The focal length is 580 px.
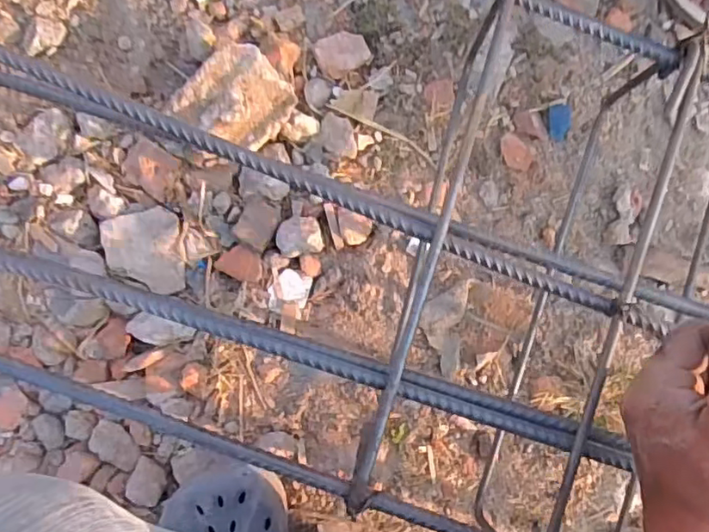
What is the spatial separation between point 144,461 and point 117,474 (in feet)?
0.077

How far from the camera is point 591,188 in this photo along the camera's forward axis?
0.528m

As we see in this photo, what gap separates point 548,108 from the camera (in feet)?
1.732

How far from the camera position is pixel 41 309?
0.513 m

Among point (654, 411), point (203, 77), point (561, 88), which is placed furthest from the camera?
point (561, 88)

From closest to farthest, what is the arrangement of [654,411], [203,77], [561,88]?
[654,411], [203,77], [561,88]

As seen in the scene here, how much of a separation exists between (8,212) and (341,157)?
0.278 meters

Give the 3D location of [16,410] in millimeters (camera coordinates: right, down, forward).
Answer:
(-279, 124, 509)

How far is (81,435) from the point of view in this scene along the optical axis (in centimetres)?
50.7

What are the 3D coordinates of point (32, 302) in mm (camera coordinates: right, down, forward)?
(-262, 34, 512)

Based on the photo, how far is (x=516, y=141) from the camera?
1.734 feet

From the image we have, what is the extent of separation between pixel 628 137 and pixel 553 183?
8.2 centimetres

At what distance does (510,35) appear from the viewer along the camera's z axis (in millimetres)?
526

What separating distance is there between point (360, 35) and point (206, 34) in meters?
0.126

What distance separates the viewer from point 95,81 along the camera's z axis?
1.797 feet

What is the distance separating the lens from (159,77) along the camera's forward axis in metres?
0.549

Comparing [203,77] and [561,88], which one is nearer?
[203,77]

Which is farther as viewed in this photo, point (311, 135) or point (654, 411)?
point (311, 135)

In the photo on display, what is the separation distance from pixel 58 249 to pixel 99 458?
179 millimetres

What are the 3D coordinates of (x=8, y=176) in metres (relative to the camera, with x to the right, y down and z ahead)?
(-0.282, -0.069, 0.528)

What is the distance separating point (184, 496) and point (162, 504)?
5.6 cm

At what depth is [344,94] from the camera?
52.8cm
